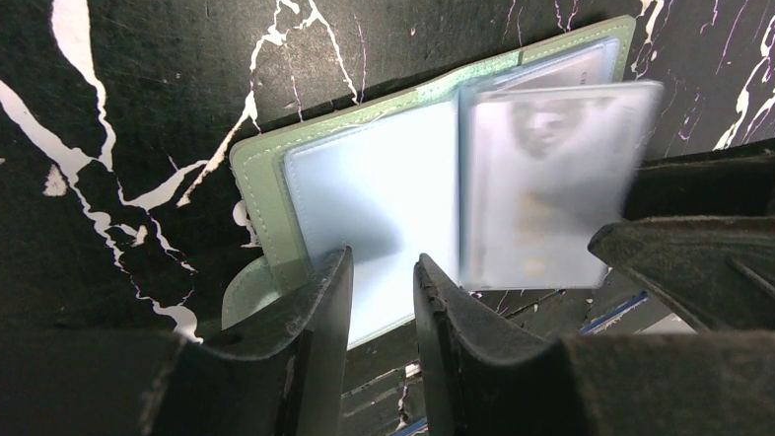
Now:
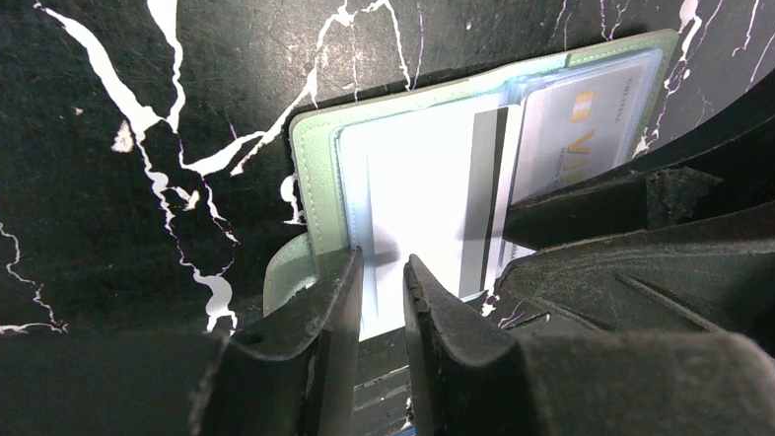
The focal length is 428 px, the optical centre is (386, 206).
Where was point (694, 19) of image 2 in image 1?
[656, 0]
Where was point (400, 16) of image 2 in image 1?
[337, 29]
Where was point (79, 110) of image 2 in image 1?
[1, 160]
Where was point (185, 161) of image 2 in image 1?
[126, 197]
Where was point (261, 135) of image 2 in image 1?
[204, 164]
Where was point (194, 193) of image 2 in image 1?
[141, 228]
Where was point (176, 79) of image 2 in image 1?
[103, 118]
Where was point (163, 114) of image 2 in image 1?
[94, 154]
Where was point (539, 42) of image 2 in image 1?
[492, 40]
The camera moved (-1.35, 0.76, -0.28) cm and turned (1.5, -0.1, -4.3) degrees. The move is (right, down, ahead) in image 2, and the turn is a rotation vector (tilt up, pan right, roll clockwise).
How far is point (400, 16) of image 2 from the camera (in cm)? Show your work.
Match in image 1: (337, 29)
Lens distortion: small
Without the rotation = (337, 29) rotated by (-1.5, 0.1, 4.3) degrees = (351, 39)
Parallax in x = 351 - 400 = -49 px
Pixels from centre = 351 - 386 = -35 px
Depth = (focal length × move right - pixels from centre × move ahead) / parallax = (428 × (-1.35) - (-35) × (-0.28)) / (-49) = (-577.8 - 9.8) / (-49) = -587.6 / (-49) = 12.0 cm
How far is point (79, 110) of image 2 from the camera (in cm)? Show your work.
Match in image 1: (1, 160)
Lens distortion: small
Without the rotation = (1, 160) rotated by (-1.5, 0.1, 4.3) degrees = (8, 143)
Parallax in x = 8 - 79 = -71 px
Pixels from centre = 8 - 386 = -378 px
Depth = (focal length × move right - pixels from centre × move ahead) / parallax = (428 × (-1.35) - (-378) × (-0.28)) / (-71) = (-577.8 - 105.84) / (-71) = -683.64 / (-71) = 9.6 cm
